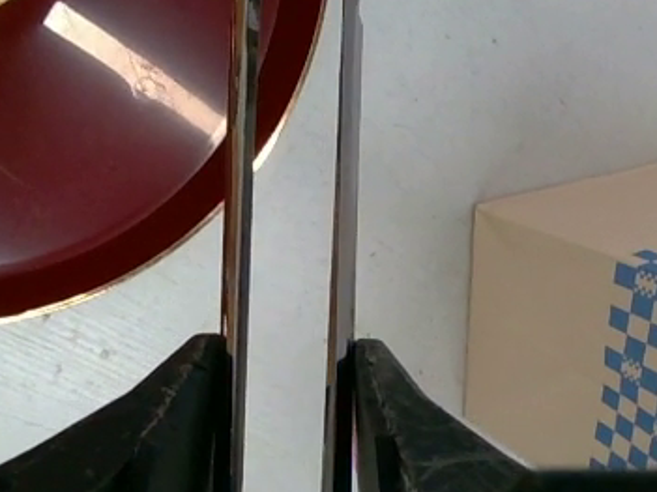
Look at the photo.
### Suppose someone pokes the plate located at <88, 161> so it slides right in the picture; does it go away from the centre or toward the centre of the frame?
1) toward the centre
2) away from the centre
1

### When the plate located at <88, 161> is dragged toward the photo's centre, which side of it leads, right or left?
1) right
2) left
1

